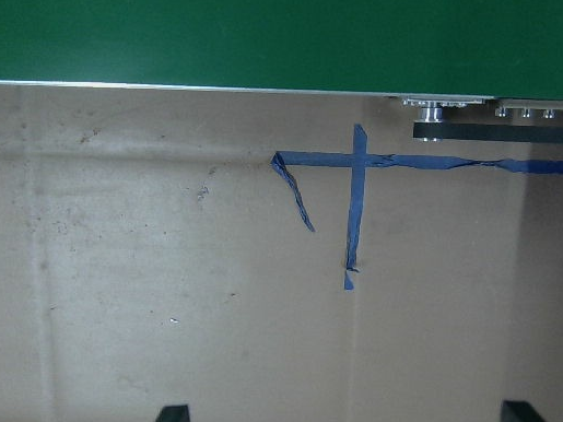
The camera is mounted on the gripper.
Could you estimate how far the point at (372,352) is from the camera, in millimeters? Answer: 408 mm
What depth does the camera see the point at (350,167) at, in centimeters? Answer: 38.4 cm
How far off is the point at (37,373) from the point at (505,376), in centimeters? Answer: 39.0 cm
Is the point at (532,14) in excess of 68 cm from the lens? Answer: nope
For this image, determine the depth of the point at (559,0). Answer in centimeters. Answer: 28.9 cm
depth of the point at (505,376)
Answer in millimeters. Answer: 404 mm
